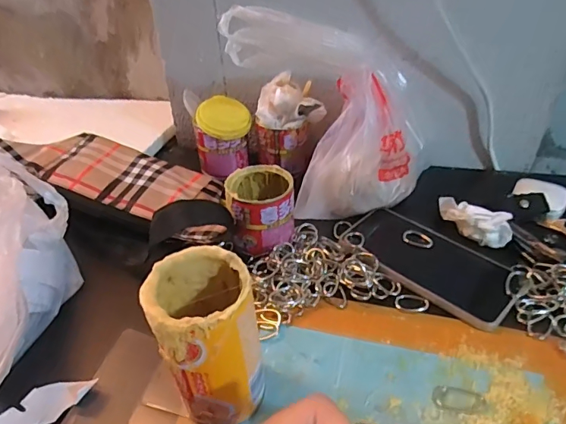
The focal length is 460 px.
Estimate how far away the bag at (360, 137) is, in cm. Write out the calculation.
Endpoints: (371, 71), (319, 220)
True size: about 16.8 cm
Apparent size = sqrt((371 - 319)^2 + (220 - 71)^2) = 158 px
Depth = focal length * true size / apparent size = 460 * 16.8 / 158 = 48.9 cm
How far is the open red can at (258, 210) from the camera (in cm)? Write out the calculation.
Endpoints: (257, 164), (257, 255)
True size: about 9.3 cm
Apparent size = 255 - 164 = 91 px
Depth = focal length * true size / apparent size = 460 * 9.3 / 91 = 47.0 cm
